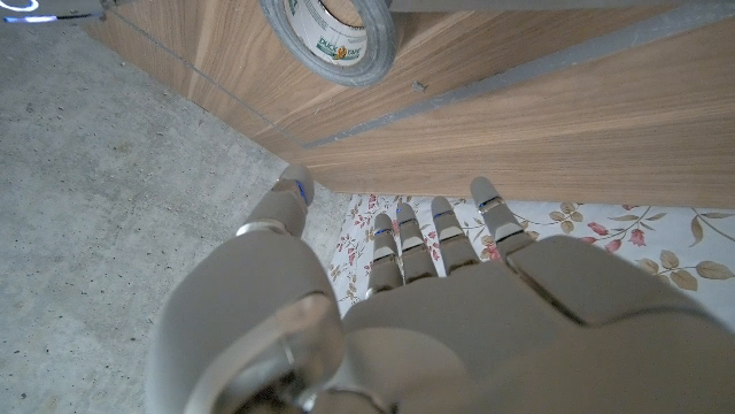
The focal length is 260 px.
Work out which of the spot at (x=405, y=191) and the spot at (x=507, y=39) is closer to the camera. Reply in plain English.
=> Looks like the spot at (x=507, y=39).
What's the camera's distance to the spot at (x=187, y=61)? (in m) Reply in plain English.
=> Depth: 0.496 m.
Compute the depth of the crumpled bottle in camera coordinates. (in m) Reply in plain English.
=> I can't spot any crumpled bottle.
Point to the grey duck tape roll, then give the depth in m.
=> (x=327, y=41), 0.250 m
